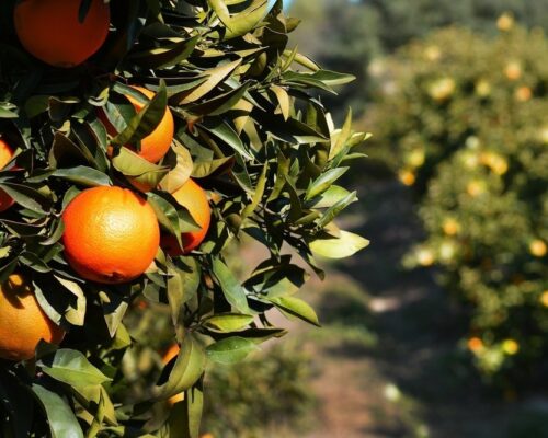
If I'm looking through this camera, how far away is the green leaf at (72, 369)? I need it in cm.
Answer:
107.6
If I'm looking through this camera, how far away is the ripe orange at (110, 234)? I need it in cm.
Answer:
102.6
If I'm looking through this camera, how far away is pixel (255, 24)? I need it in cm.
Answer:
113.1
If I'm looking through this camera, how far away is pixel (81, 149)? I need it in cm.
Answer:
104.5
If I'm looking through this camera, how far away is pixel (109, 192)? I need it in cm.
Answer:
104.0
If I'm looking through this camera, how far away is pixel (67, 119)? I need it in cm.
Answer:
106.6
